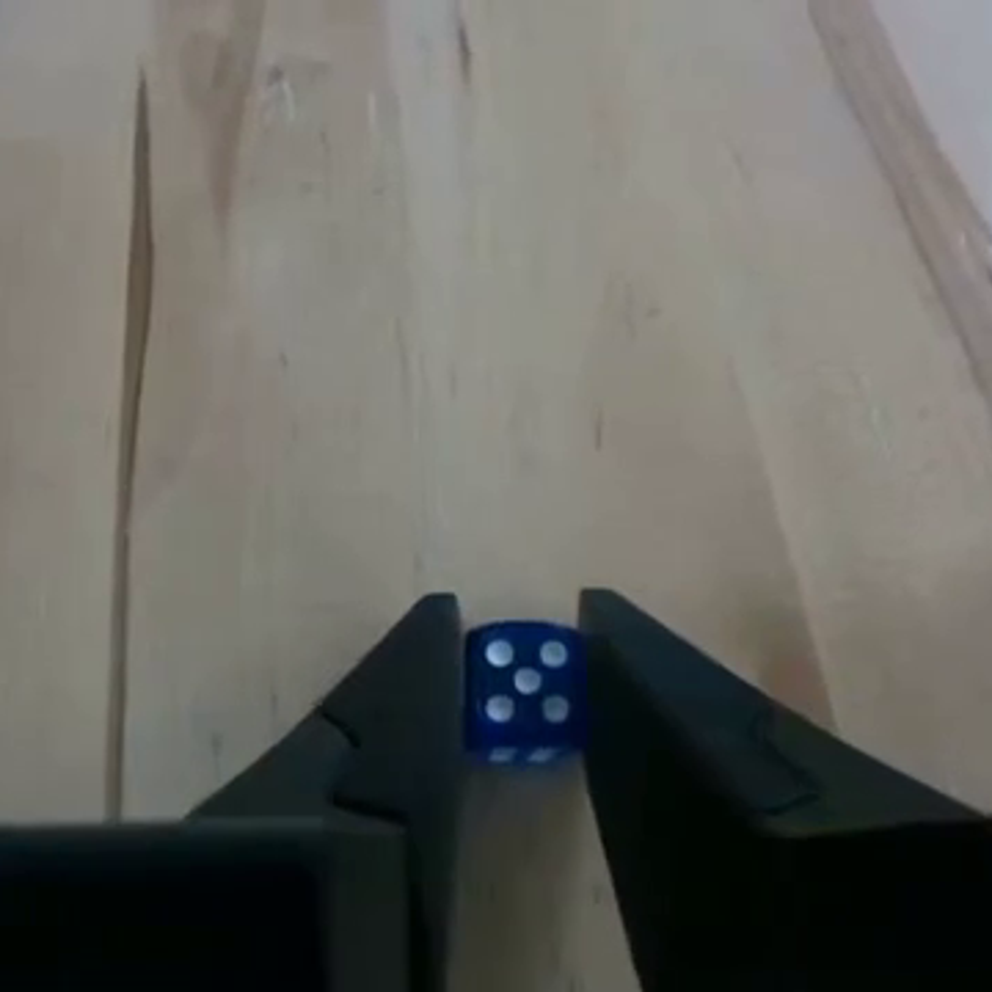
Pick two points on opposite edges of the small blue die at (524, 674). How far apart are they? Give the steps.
Real size ≈ 1.6 cm
Endpoints: (524, 621), (524, 764)
Apparent size = 764 − 621 = 143 px
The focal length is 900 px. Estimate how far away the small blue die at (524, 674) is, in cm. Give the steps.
Depth = focal length × real size ÷ apparent size = 900 × 1.6 ÷ 143 = 10.1 cm
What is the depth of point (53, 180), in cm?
14.2
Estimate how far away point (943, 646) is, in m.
0.113
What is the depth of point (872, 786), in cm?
6.1
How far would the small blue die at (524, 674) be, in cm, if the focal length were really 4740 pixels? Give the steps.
Depth = focal length × real size ÷ apparent size = 4740 × 1.6 ÷ 143 = 53.0 cm
